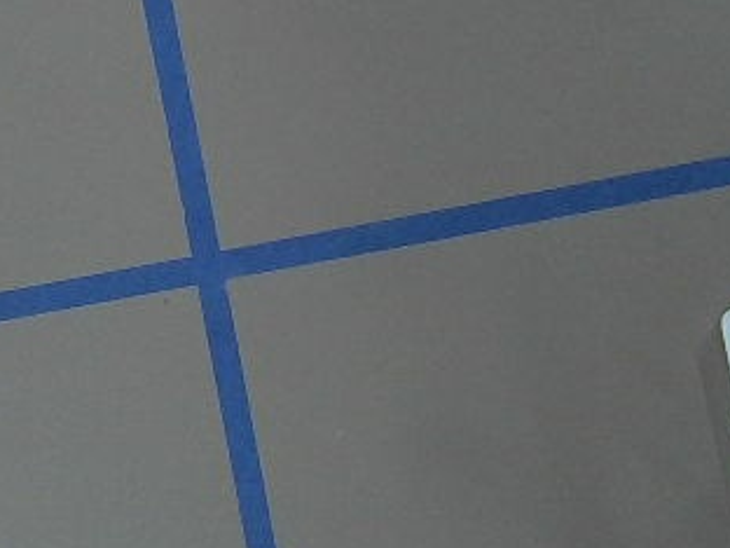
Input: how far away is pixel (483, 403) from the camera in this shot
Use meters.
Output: 0.383m
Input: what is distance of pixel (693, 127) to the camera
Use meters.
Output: 0.380m
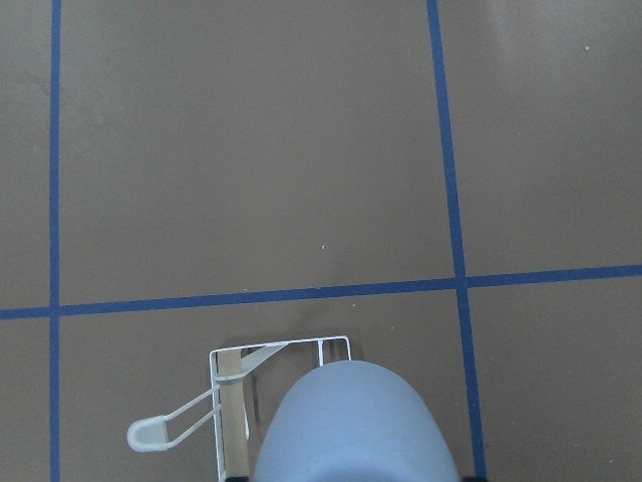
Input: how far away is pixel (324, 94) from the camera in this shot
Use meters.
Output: 0.467m
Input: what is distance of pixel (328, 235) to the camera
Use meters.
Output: 0.451m
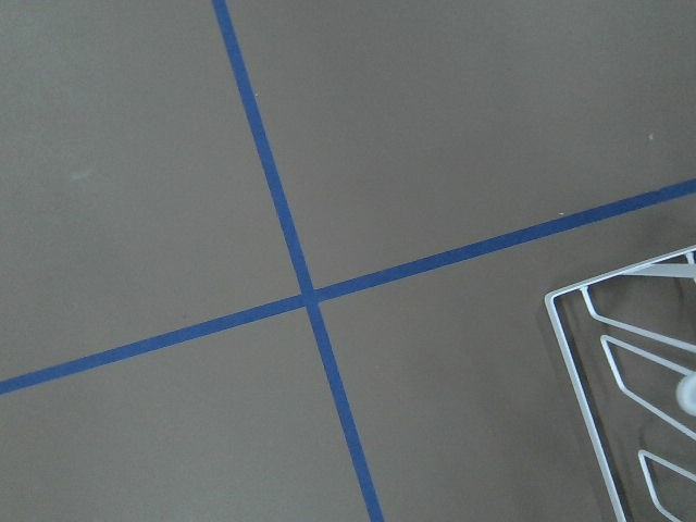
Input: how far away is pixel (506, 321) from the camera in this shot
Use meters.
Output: 0.376m
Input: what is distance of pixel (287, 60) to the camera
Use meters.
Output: 0.385m
